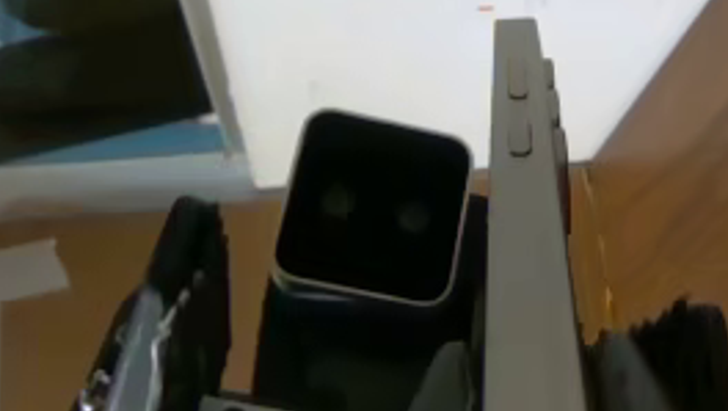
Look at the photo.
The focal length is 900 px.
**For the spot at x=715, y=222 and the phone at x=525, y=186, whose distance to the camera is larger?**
The spot at x=715, y=222

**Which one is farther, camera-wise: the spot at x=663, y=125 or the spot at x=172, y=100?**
The spot at x=172, y=100

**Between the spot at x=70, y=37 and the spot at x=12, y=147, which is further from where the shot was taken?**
The spot at x=12, y=147

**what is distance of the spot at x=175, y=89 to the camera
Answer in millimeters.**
About 814 mm

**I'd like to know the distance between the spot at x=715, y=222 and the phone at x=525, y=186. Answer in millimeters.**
About 583 mm

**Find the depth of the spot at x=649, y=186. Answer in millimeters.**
About 772 mm

